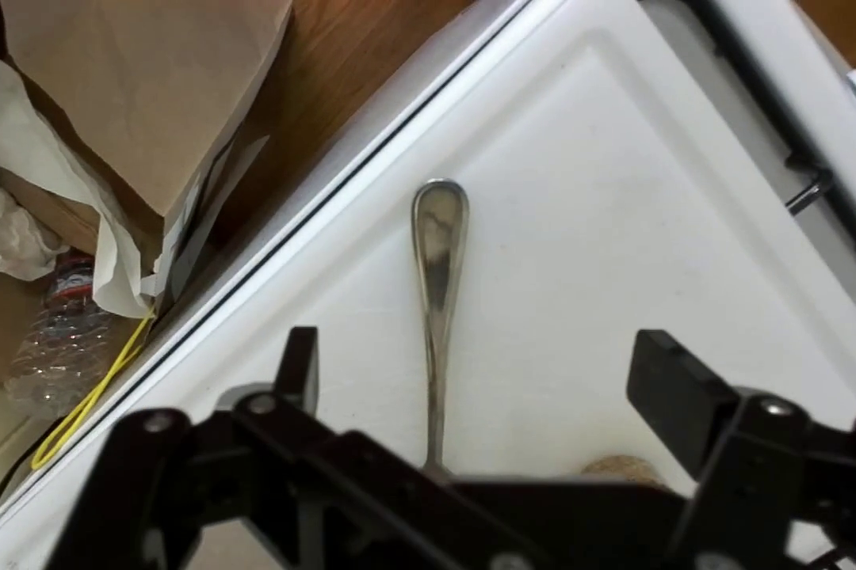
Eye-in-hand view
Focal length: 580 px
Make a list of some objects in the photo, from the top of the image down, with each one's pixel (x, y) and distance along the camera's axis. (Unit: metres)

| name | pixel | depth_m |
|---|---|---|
| silver metal spoon | [440, 207] | 0.229 |
| clear plastic bottle | [64, 355] | 0.458 |
| yellow cord | [60, 438] | 0.370 |

